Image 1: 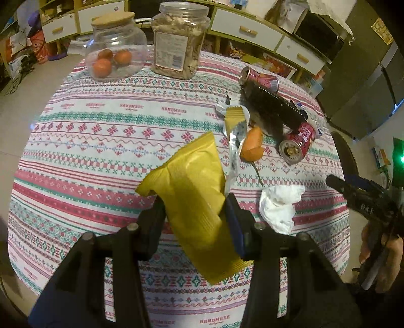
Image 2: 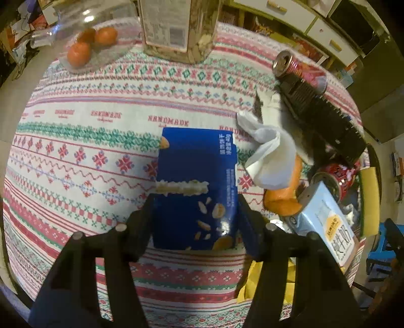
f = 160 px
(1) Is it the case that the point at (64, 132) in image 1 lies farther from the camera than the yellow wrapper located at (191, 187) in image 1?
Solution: yes
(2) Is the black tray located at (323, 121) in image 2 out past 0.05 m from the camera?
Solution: yes
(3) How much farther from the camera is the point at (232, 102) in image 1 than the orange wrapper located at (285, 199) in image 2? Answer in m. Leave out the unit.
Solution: 0.133
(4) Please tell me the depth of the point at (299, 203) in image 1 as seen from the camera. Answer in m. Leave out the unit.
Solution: 0.214
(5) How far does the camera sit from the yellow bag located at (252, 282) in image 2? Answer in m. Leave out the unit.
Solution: 0.101
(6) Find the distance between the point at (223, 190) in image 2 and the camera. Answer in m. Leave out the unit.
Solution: 0.103
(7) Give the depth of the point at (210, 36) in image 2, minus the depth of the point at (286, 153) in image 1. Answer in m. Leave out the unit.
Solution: -0.083
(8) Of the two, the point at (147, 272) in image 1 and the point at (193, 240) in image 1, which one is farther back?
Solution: point at (147, 272) in image 1
